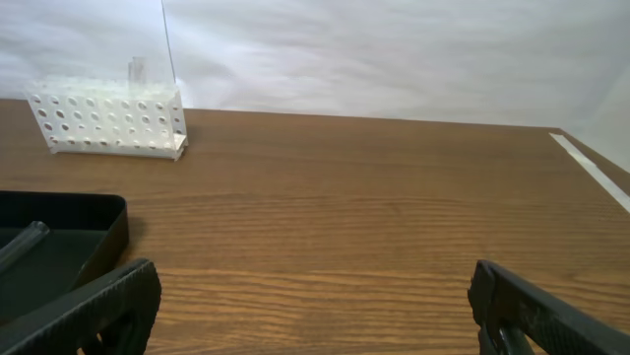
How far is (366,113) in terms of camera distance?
0.630 metres

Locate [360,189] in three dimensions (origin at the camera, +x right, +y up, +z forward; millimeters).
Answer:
(64, -12, 433)

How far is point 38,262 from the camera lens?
29.9 centimetres

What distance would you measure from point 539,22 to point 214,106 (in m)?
0.586

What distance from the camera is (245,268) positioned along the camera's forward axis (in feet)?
1.022

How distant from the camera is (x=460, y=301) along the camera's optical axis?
0.980 ft

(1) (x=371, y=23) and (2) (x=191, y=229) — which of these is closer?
(2) (x=191, y=229)

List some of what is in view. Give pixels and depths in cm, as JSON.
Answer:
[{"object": "pale strip", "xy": [591, 171], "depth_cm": 52.4}]

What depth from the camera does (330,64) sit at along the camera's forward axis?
57.1 cm

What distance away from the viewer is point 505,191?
0.456m

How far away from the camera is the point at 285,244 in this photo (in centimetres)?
34.3

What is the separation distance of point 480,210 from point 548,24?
1.229 ft

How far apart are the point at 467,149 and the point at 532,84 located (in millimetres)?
202

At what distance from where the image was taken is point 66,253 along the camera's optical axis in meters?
0.310

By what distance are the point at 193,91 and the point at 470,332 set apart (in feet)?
1.832

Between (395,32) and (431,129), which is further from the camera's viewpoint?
(431,129)

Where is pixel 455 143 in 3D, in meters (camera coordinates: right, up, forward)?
(0.251, 0.066, 0.568)

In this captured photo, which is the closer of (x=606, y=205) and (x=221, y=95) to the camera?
(x=606, y=205)
